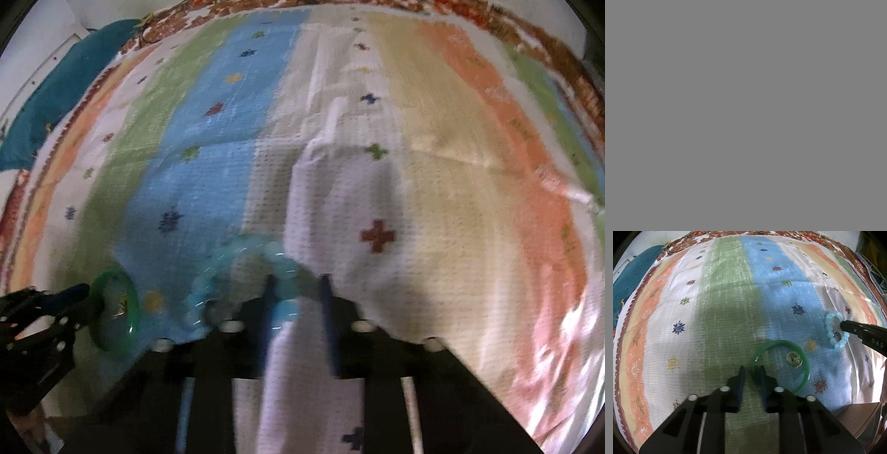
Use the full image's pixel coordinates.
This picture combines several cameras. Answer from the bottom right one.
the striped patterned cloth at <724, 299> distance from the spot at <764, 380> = 12.9 cm
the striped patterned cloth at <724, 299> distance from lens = 15.0 cm
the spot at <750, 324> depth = 13.7 cm
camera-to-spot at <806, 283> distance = 16.4 cm
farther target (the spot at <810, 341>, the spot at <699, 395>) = the spot at <810, 341>
